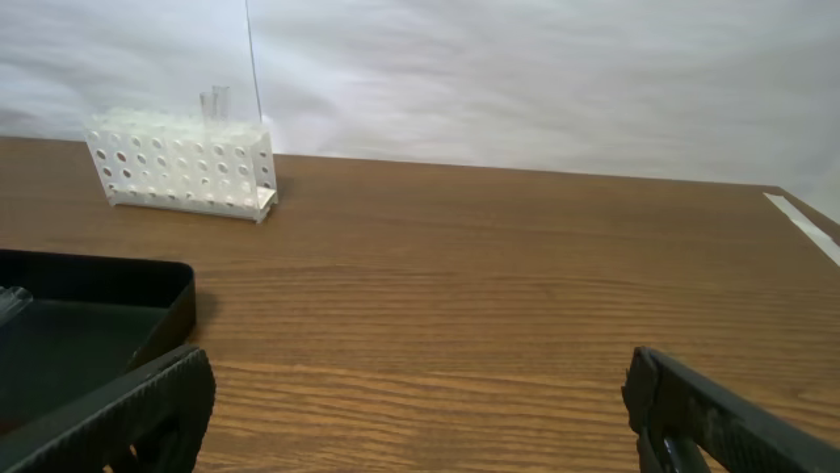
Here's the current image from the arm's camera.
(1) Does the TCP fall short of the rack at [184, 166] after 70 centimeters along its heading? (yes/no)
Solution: no
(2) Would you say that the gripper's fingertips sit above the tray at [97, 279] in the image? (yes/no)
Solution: no
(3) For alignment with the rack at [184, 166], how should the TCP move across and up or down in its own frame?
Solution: left by 24.8 centimeters, down by 6.8 centimeters
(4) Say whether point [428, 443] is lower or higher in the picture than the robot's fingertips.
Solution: lower
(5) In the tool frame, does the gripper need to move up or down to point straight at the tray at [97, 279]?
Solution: down
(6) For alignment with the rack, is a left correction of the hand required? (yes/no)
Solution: yes
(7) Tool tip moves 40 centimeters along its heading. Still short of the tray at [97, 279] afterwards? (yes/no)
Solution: no
